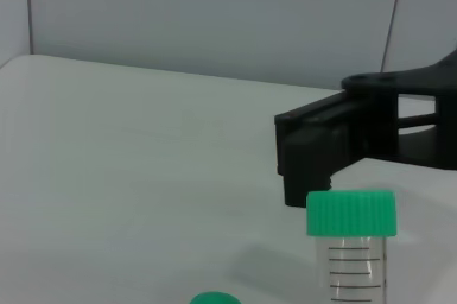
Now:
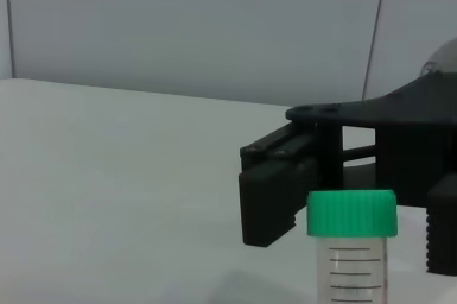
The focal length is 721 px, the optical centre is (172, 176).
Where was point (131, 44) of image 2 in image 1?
[149, 19]
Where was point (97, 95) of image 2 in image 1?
[116, 71]
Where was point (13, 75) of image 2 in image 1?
[32, 52]
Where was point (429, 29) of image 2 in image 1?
[450, 1]
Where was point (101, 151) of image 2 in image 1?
[120, 127]
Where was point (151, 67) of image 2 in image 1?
[169, 42]
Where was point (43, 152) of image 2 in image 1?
[63, 128]
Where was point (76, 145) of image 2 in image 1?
[96, 121]
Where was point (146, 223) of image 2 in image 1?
[165, 198]
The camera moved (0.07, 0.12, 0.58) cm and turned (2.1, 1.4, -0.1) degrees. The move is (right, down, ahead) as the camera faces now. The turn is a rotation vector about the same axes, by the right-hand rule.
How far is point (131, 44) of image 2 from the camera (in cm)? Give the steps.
Same point in image 1: (149, 19)
Lens distortion: small
Corrected for the turn = (149, 19) rotated by (-2.1, -1.4, 0.1) degrees = (132, 46)
Disparity in y = 46 - 44 = 2 px, too small to triangulate
Estimated depth ≈ 78.2 cm
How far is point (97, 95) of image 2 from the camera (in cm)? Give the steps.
Same point in image 1: (116, 71)
Lens distortion: small
Corrected for the turn = (116, 71) rotated by (-2.1, -1.4, 0.1) degrees = (99, 98)
Disparity in y = 98 - 95 = 3 px, too small to triangulate
Estimated depth ≈ 77.4 cm
